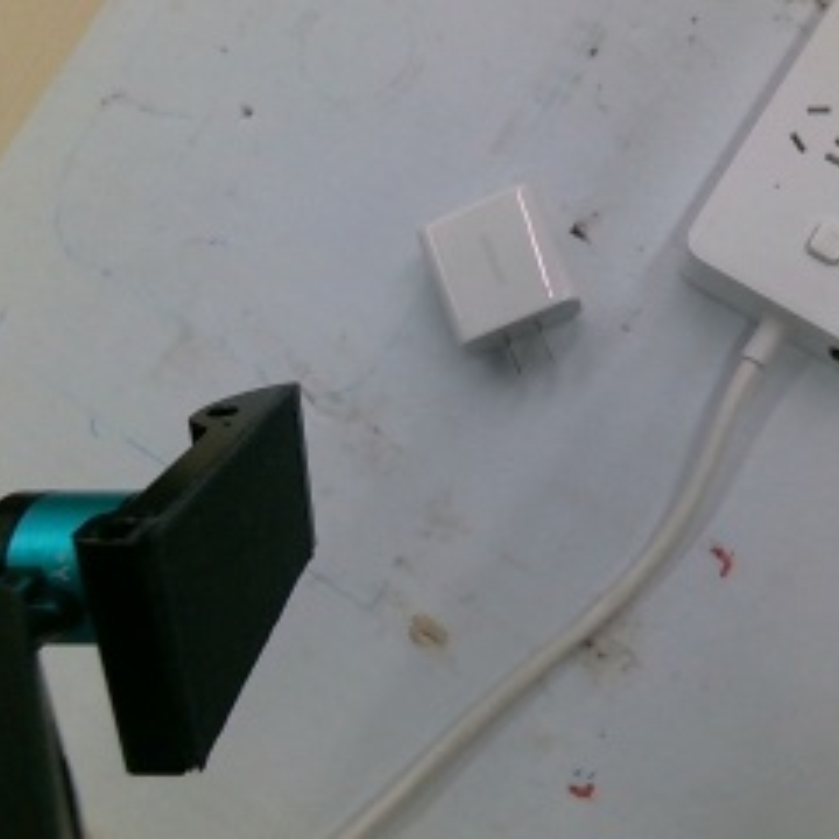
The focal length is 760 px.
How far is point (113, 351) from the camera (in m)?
0.315
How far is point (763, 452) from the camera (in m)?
0.277
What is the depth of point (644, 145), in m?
0.298
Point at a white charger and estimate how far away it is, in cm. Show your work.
Location: (508, 295)
Edges: (469, 209), (524, 333)
Size in the image = √((524 − 469)² + (333 − 209)²) = 136 px
True size ≈ 4.9 cm
Distance = focal length × true size ÷ size in the image = 760 × 4.9 ÷ 136 = 27.4 cm
